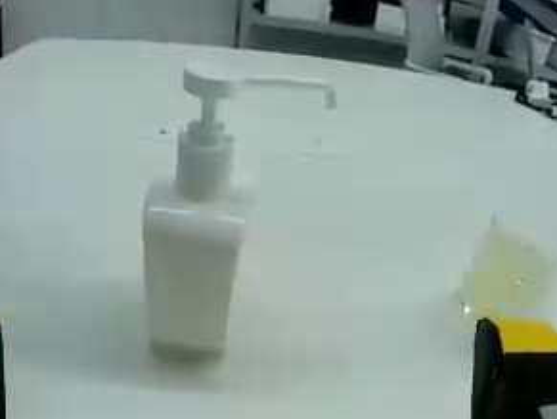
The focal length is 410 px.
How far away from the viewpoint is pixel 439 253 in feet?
1.391

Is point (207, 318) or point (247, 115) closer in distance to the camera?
point (207, 318)

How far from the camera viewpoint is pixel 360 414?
257mm

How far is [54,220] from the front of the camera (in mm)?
365

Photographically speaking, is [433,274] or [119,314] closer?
[119,314]

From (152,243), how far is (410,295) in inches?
9.88

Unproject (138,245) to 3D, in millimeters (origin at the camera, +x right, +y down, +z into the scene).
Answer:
(-130, 36, 364)

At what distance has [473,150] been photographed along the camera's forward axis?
697mm

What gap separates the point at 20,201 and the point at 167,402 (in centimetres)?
28.0

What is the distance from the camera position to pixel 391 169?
577mm

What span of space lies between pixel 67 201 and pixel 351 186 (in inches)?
13.51

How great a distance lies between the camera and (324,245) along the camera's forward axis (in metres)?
0.409

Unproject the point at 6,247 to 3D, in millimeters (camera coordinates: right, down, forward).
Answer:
(-252, 45, 318)

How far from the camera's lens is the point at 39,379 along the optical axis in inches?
8.95

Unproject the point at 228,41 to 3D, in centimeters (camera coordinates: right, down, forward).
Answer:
(-32.4, -112.0, 252.7)

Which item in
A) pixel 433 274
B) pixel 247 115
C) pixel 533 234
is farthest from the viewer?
pixel 247 115

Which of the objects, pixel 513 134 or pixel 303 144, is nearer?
pixel 303 144

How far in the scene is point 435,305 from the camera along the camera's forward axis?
356 millimetres

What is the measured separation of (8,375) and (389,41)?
94.01 inches

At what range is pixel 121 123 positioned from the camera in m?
0.575

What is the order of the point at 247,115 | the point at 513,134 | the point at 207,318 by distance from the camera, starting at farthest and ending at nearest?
the point at 513,134 → the point at 247,115 → the point at 207,318

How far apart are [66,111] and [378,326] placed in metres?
0.561

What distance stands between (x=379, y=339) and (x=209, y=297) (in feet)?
0.514
